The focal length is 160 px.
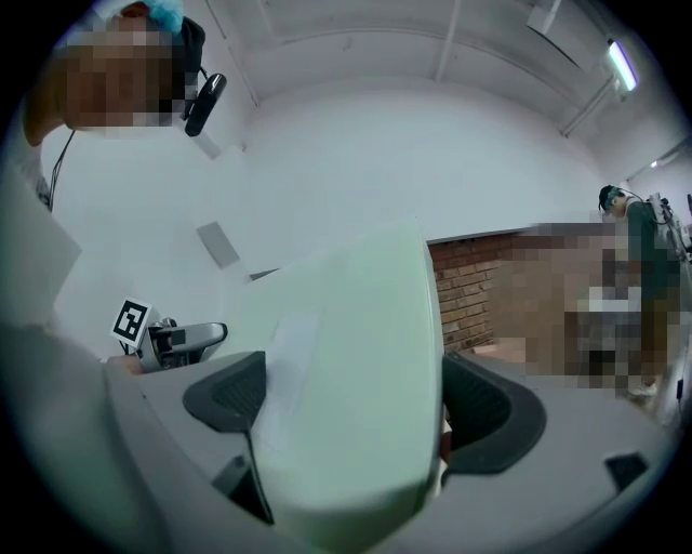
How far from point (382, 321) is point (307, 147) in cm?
116.9

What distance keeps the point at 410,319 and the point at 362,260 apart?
0.053m

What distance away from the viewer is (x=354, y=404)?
0.061m

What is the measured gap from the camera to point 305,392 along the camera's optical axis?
0.074 metres

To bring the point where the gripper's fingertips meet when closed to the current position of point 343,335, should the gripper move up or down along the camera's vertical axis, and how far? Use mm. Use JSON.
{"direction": "up", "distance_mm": 21}

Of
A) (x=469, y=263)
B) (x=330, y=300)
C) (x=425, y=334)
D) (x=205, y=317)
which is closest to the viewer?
(x=425, y=334)

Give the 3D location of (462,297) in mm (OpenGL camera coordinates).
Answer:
(644, -108, -812)

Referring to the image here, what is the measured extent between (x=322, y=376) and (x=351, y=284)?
2.24 inches

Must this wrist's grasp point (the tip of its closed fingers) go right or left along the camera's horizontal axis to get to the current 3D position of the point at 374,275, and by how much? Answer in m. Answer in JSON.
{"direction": "right", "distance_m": 0.024}

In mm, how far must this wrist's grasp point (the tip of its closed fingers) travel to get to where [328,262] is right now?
68

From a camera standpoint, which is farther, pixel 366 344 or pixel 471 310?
pixel 471 310

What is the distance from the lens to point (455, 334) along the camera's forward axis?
791 millimetres

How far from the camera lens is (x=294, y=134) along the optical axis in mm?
876

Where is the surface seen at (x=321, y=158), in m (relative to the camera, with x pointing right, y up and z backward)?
(-0.155, 0.701, -0.830)

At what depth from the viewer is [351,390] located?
0.216 ft

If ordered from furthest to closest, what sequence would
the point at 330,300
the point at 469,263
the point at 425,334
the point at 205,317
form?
1. the point at 469,263
2. the point at 205,317
3. the point at 330,300
4. the point at 425,334

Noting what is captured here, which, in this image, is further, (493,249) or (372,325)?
(493,249)

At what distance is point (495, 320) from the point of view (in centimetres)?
77.3

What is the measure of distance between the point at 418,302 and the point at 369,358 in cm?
3.7

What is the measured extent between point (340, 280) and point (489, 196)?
114.0cm

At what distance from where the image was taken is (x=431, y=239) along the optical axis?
2.376 ft

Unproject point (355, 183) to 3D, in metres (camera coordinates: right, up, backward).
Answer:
(0.037, 0.498, -0.791)

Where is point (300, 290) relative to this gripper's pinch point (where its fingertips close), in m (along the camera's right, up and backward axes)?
(-0.030, 0.043, -0.016)

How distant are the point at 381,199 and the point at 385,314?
2.668ft

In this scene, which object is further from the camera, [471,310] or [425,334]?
[471,310]

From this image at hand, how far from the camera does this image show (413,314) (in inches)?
2.97

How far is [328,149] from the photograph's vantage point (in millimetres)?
837
